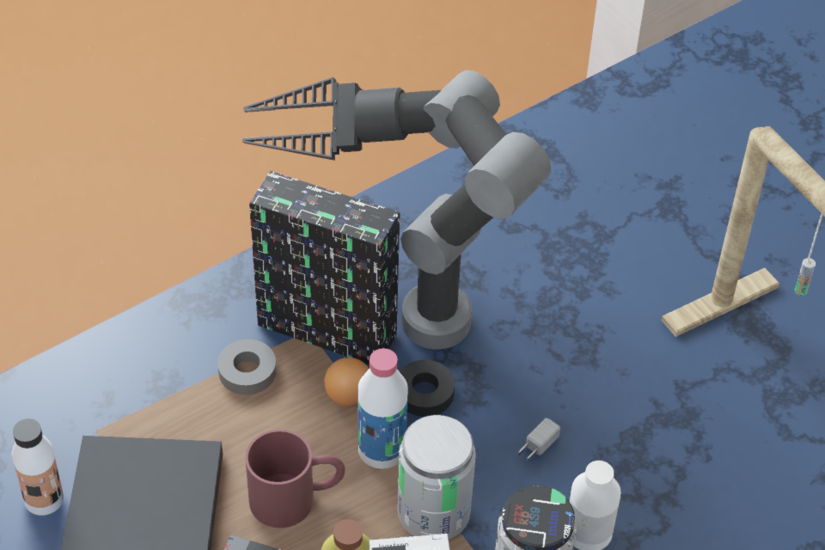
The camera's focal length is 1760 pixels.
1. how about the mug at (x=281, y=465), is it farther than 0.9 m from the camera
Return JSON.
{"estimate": true}
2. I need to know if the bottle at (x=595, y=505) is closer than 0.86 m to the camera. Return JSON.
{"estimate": false}
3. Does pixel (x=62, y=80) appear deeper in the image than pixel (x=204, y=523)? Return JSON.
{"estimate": true}
